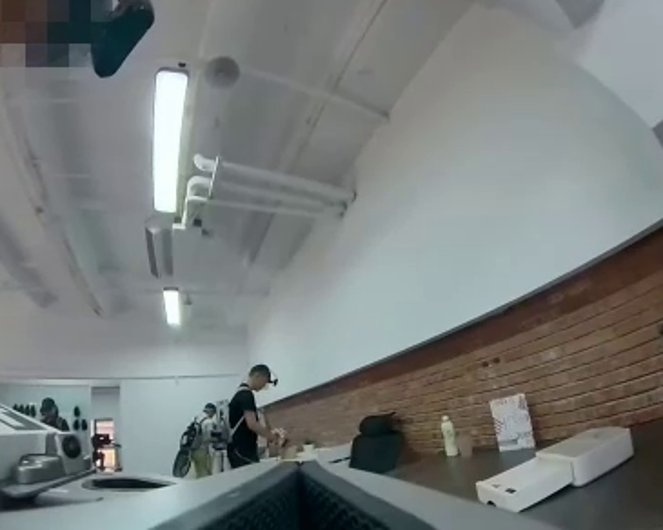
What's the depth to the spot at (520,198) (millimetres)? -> 1238 mm
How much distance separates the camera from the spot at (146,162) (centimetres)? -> 245.4 cm
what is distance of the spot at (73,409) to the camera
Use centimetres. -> 421.8 cm
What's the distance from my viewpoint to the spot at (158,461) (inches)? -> 135.8 in
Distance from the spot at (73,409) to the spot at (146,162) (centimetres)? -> 626.9 cm
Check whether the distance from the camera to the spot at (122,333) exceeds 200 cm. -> Yes
